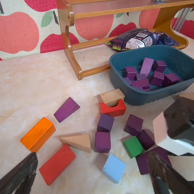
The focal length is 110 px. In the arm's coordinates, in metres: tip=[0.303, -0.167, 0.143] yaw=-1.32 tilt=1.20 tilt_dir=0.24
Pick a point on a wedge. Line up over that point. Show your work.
Wedge: pixel (66, 109)
Where the gripper would land: (89, 178)
Offset right in the image ≈ -0.058 m
Offset up in the image ≈ 0.126 m
Image right, in the arm's axes = (cos(yaw), sin(yaw)) = (cos(-1.32), sin(-1.32)) = (0.248, -0.969)
Image up, in the arm's axes = (-sin(yaw), cos(yaw)) = (0.969, 0.248)
Move = offset right · image right + offset up · image up = -0.058 · (0.248, -0.969) + 0.126 · (0.969, 0.248) = (0.108, 0.087) m
New position = tip + move = (0.303, -0.167) + (0.108, 0.087) = (0.411, -0.080) m
Distance to move = √(0.108² + 0.087²) = 0.139 m
Lined up before the move (within 0.02 m)? 0.139 ≥ 0.02, so no
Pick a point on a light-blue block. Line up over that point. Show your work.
Light-blue block: pixel (113, 168)
Where the gripper would land: (89, 178)
Offset right in the image ≈ 0.039 m
Offset up in the image ≈ 0.009 m
Image right, in the arm's axes = (cos(yaw), sin(yaw)) = (cos(-1.32), sin(-1.32)) = (0.248, -0.969)
Image up, in the arm's axes = (-sin(yaw), cos(yaw)) = (0.969, 0.248)
Move = offset right · image right + offset up · image up = 0.039 · (0.248, -0.969) + 0.009 · (0.969, 0.248) = (0.018, -0.036) m
New position = tip + move = (0.303, -0.167) + (0.018, -0.036) = (0.321, -0.203) m
Distance to move = √(0.018² + (-0.036)²) = 0.040 m
Lined up before the move (within 0.02 m)? 0.040 ≥ 0.02, so no
